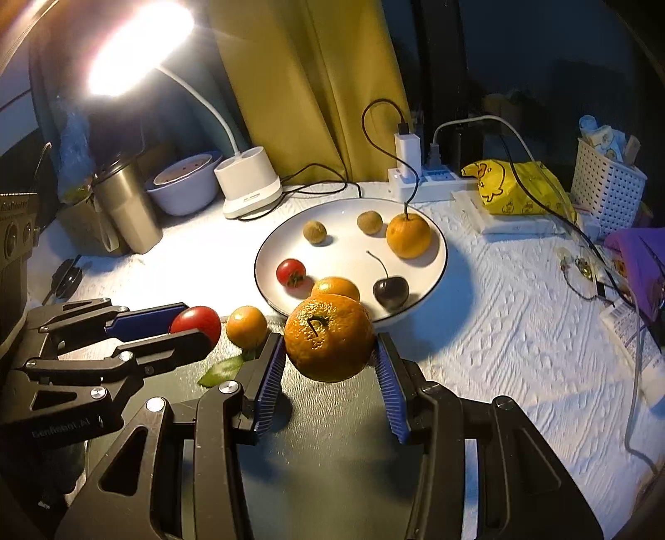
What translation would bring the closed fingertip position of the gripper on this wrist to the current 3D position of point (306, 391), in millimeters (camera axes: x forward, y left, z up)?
(35, 17, -46)

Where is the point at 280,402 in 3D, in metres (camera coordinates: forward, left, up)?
(0.159, 0.034, -0.090)

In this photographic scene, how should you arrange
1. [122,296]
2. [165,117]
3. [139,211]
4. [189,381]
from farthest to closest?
1. [165,117]
2. [139,211]
3. [122,296]
4. [189,381]

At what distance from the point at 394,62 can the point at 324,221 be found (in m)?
0.23

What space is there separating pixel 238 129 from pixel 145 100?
256 mm

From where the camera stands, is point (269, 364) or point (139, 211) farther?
point (139, 211)

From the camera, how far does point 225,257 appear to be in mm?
302

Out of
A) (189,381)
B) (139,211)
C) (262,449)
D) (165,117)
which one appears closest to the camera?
(262,449)

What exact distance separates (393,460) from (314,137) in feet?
1.31

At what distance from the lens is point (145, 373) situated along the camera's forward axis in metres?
0.09

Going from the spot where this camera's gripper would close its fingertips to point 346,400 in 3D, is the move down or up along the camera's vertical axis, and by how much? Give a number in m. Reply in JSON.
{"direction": "down", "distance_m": 0.048}

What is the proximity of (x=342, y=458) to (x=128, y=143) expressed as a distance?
1.988 ft

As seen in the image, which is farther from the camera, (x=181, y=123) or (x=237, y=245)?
(x=181, y=123)

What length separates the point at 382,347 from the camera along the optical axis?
4.15 inches

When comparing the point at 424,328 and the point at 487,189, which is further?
the point at 487,189

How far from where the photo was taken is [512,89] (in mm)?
291

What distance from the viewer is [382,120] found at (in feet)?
1.00

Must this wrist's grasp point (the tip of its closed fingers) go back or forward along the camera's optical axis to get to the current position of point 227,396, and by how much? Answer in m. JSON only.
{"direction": "back", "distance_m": 0.059}

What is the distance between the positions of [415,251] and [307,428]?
6.66 inches

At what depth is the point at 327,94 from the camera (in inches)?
11.92

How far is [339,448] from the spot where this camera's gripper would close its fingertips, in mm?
72

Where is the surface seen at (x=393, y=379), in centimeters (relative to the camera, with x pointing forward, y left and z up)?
(8.5, -2.3, -3.9)

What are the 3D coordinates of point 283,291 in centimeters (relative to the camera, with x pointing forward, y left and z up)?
(23.2, 4.2, -1.7)

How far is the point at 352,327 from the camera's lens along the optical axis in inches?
4.19

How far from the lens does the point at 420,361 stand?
16.8cm

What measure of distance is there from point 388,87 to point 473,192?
0.18 m

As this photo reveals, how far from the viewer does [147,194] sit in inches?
12.81
